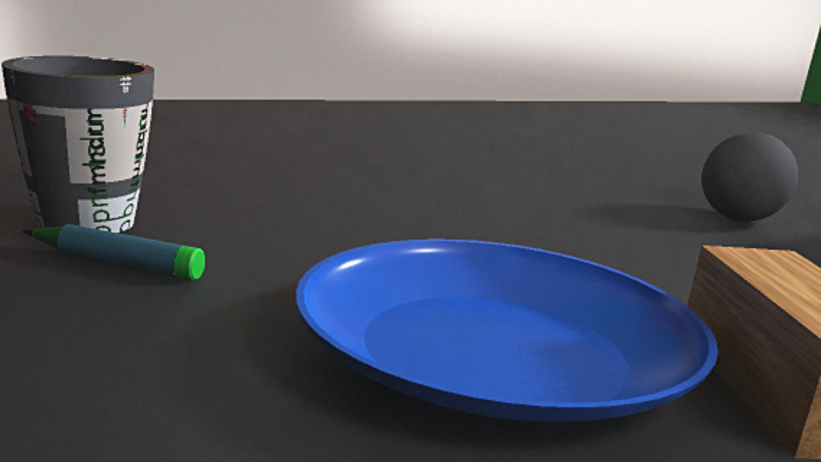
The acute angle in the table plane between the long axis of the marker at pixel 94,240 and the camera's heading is 77°.
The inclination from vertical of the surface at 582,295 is 59°.
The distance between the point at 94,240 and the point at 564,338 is 214mm.
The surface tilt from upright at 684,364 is 53°.
